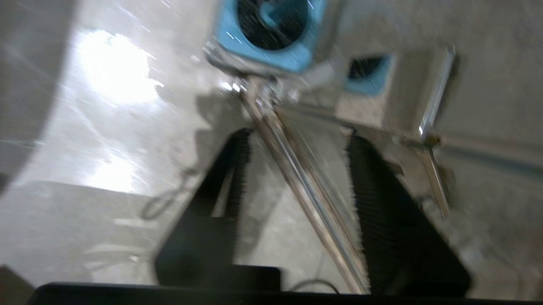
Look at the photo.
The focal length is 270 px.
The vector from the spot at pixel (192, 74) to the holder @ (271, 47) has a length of 183 mm.
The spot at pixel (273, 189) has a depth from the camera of 497 mm.
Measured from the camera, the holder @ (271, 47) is 266 mm away.
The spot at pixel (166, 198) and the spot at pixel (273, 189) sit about 182 mm from each other.
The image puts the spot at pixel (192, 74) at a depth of 405 mm.
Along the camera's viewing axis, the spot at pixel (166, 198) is 436 mm out.
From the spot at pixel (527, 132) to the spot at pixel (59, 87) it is 955 mm.
